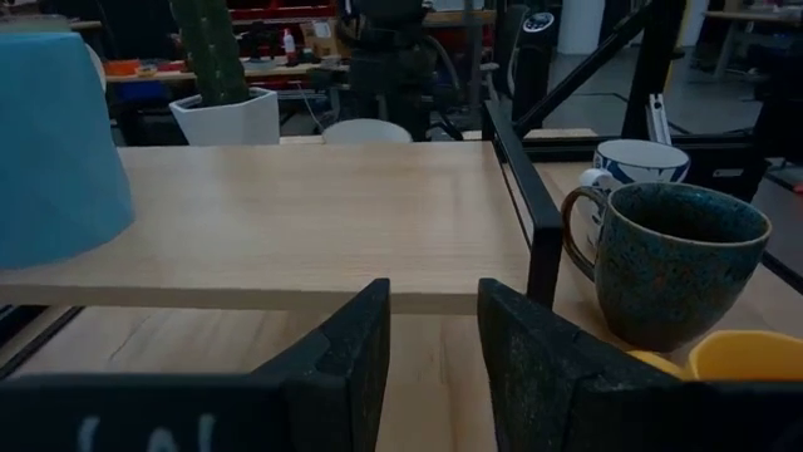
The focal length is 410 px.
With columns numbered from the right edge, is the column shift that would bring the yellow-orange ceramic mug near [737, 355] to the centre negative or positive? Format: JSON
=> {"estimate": "positive"}
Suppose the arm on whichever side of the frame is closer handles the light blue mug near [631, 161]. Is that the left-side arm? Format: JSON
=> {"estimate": "no"}
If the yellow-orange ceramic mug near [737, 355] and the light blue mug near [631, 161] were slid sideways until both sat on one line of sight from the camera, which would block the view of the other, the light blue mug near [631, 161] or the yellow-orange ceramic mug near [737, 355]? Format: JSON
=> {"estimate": "the yellow-orange ceramic mug"}
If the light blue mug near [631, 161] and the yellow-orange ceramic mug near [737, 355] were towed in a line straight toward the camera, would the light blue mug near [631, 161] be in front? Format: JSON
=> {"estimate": "no"}
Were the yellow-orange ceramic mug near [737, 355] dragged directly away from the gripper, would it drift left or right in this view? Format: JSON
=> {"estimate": "right"}
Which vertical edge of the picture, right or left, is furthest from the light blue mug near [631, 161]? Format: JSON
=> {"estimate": "left"}
